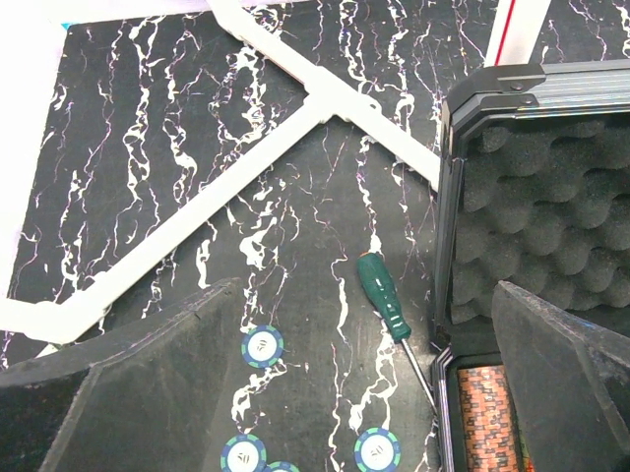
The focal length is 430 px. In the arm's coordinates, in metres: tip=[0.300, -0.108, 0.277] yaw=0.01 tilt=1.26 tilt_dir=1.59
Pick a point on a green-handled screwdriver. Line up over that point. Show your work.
Green-handled screwdriver: pixel (375, 279)
Going straight down, the gripper lands at: (379, 365)
Error right in the picture ≈ -0.003 m
Error up in the picture ≈ 0.075 m
Picture right, in the arm's axes = (cos(yaw), sin(yaw)) = (cos(0.01), sin(0.01)) = (1.000, 0.010)
Picture up, in the arm's axes = (-sin(yaw), cos(yaw)) = (-0.010, 1.000)
Move = error right × picture right + error up × picture up = -0.003 × (1.000, 0.010) + 0.075 × (-0.010, 1.000) = (-0.004, 0.075) m
New position = tip + move = (0.300, -0.108) + (-0.004, 0.075) = (0.296, -0.033) m
Length of the move = √((-0.004)² + 0.075²) = 0.075 m
Lined up to begin with (within 0.02 m)? 0.075 ≥ 0.02, so no
